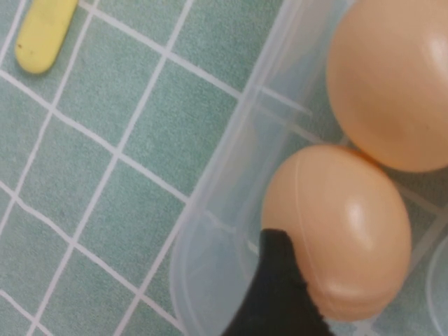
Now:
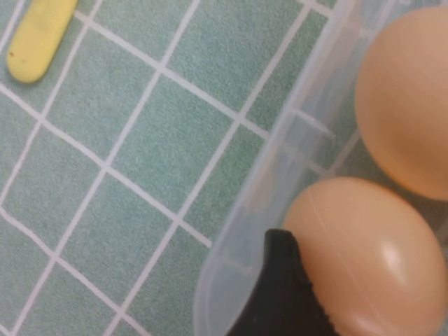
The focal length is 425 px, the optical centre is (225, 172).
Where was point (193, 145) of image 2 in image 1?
[202, 129]
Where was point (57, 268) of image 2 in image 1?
[75, 254]
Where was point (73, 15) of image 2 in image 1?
[77, 5]
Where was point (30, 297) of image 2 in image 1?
[51, 283]
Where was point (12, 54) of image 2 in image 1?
[20, 46]
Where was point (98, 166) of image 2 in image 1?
[110, 153]
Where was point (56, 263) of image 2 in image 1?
[74, 249]
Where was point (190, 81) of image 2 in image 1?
[196, 64]
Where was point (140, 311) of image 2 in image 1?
[158, 292]
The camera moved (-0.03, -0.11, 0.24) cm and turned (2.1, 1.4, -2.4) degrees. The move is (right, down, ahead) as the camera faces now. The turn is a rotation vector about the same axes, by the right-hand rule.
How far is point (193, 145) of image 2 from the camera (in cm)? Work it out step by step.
Same point in image 1: (202, 129)
Lens distortion: small
Without the rotation = (202, 129) rotated by (-2.1, -1.4, 2.4) degrees = (193, 143)
Disparity in y = 143 - 145 = -2 px, too small to triangulate
Estimated depth: about 16.2 cm
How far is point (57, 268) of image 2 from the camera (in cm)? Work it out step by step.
Same point in image 1: (75, 254)
Lens distortion: small
Without the rotation = (75, 254) rotated by (-2.1, -1.4, 2.4) degrees = (58, 264)
Disparity in y = 264 - 268 = -4 px, too small to triangulate
Estimated depth: about 18.4 cm
